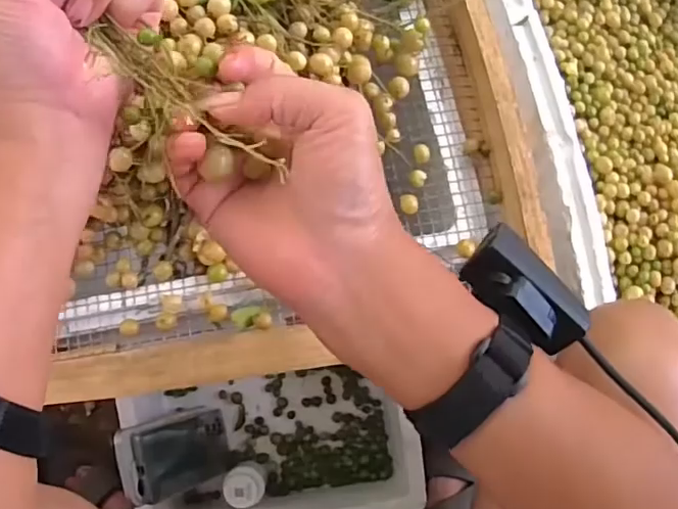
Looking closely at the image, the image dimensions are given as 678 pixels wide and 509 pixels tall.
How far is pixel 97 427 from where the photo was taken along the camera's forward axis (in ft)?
2.264

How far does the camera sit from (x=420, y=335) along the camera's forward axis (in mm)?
270

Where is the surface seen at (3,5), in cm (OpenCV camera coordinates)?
(-13.9, -11.1, 22.8)

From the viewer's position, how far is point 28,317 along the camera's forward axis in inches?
9.14

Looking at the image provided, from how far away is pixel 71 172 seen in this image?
254 mm

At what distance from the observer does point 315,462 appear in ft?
2.316

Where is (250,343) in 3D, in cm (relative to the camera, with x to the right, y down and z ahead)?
(-6.1, 6.1, 42.5)

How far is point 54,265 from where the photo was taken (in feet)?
0.801

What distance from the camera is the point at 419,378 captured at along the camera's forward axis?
273 millimetres

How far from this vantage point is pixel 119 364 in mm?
408

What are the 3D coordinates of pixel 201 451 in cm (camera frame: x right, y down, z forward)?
(-16.0, 23.7, 71.4)

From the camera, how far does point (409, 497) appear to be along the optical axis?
589 millimetres
